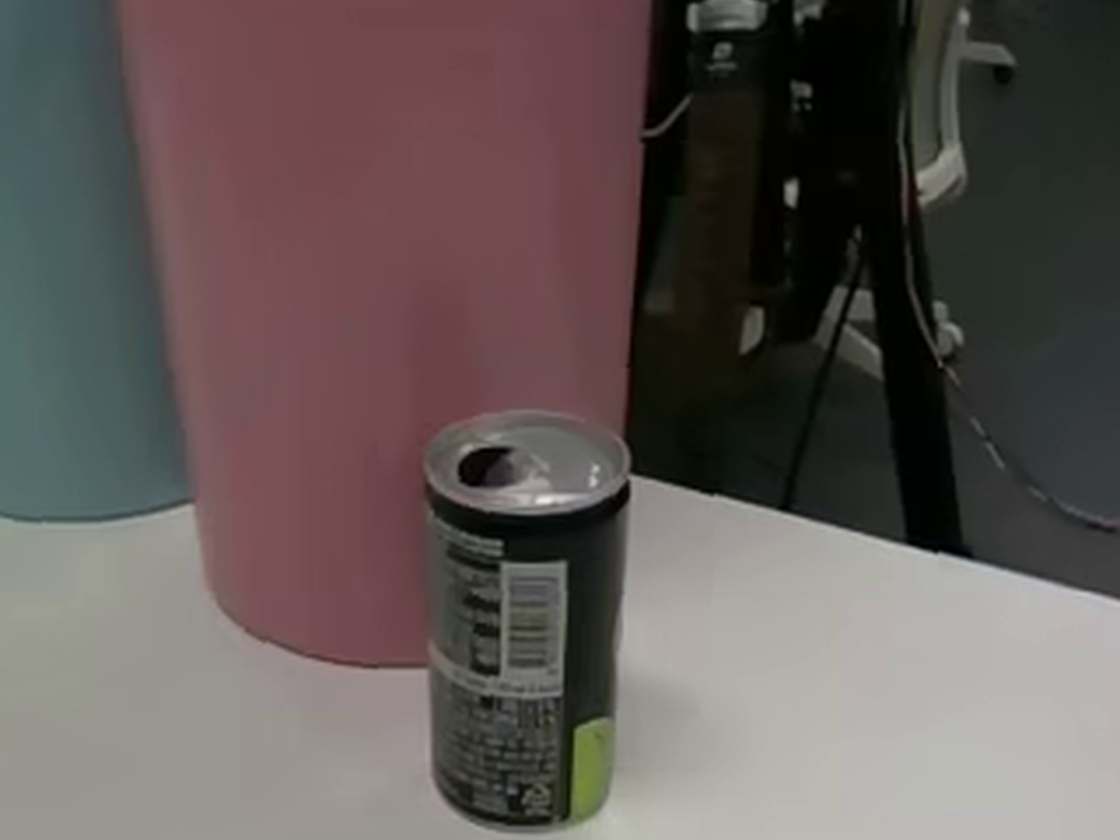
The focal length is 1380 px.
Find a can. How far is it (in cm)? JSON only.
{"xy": [523, 540], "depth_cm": 32.8}
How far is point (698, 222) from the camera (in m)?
0.797
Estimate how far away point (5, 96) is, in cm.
44.3
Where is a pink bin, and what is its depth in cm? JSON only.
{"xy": [372, 159], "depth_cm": 35.4}
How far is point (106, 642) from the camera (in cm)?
46.5
